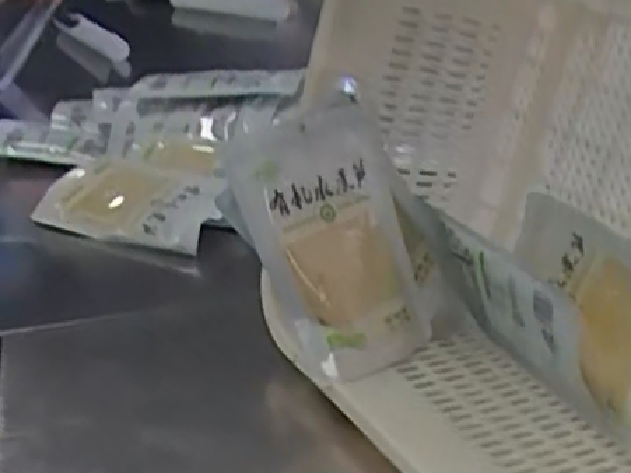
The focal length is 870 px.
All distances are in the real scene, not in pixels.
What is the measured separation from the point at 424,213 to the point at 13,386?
45.8cm

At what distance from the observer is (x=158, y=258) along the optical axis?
1.145 m

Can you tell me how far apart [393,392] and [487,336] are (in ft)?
0.504

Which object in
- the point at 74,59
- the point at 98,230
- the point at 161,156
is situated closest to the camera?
the point at 98,230

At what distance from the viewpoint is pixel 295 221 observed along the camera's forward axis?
0.834 m

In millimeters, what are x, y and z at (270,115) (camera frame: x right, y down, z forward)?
(-64, -173, 1250)

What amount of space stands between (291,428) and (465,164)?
0.337 meters

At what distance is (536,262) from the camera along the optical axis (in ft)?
3.038

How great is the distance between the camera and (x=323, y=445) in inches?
33.20

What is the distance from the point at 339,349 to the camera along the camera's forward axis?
855 millimetres

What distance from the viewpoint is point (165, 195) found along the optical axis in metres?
1.225

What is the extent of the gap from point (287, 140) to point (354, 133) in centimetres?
7.6

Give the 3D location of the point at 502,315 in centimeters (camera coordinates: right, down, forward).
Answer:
(19.0, 8.0, 88.0)

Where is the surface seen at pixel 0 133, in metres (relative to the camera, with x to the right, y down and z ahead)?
(-0.491, -0.160, 1.369)

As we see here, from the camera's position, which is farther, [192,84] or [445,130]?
[192,84]

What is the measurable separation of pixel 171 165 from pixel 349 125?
1.620 feet

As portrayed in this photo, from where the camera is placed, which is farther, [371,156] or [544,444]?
[371,156]

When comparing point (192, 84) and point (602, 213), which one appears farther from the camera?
point (192, 84)

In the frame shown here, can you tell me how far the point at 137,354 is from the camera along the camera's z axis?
99.6 centimetres

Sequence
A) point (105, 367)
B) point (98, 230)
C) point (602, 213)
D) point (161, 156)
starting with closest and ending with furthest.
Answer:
point (602, 213), point (105, 367), point (98, 230), point (161, 156)

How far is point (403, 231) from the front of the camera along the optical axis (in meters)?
0.936

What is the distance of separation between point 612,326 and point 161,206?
617 mm

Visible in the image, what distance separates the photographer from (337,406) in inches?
32.24
